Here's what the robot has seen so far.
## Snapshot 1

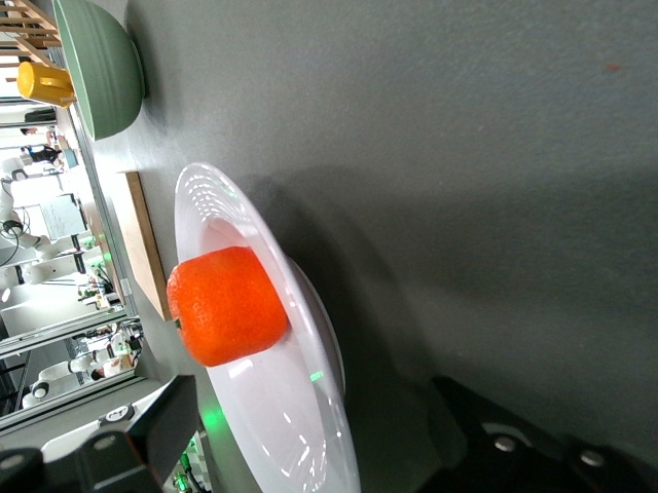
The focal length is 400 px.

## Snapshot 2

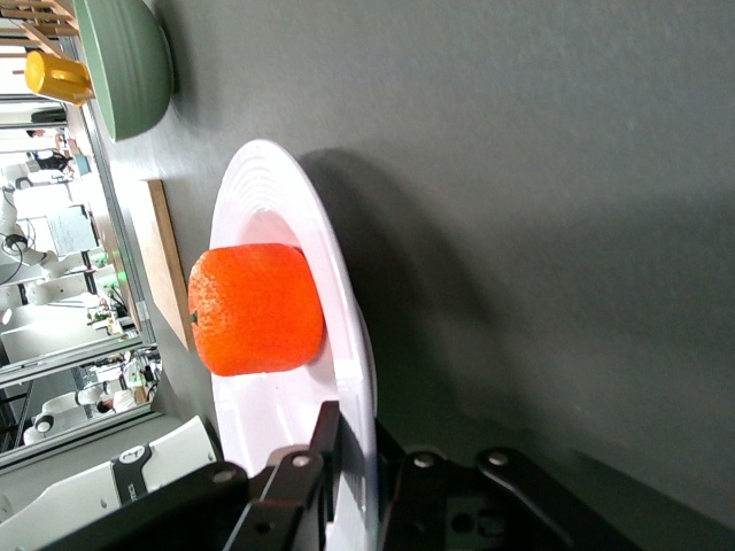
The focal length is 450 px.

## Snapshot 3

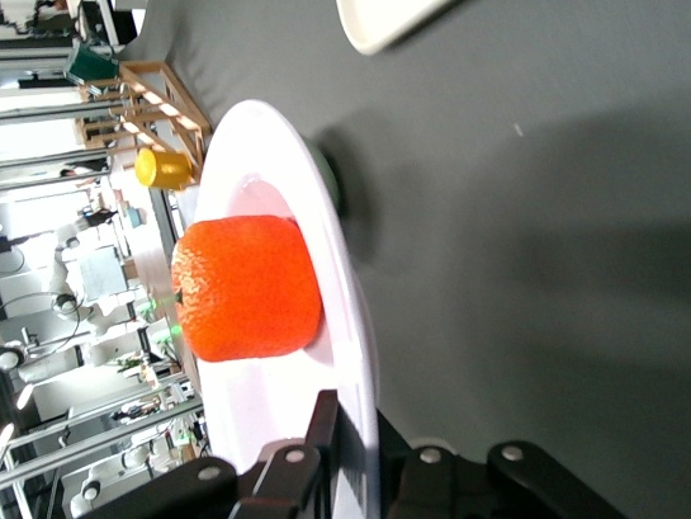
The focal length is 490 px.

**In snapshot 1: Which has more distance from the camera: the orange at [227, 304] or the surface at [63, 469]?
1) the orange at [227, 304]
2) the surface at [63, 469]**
1

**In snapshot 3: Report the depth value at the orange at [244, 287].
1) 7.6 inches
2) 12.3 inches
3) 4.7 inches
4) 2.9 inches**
1

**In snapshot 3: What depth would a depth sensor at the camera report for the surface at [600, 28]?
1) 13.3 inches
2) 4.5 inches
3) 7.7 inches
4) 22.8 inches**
3

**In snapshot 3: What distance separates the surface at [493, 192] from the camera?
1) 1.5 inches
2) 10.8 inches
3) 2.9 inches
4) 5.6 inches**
2

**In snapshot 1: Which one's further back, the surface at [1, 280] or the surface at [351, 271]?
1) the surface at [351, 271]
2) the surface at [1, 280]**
2

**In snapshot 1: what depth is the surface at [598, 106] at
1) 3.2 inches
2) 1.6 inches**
1

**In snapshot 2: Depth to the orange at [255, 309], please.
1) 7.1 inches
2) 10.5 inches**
1

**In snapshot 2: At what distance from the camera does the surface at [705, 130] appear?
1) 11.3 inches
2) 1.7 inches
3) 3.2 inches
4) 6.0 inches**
3

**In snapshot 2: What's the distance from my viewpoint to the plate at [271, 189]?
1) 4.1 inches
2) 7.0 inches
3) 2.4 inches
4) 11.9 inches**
2

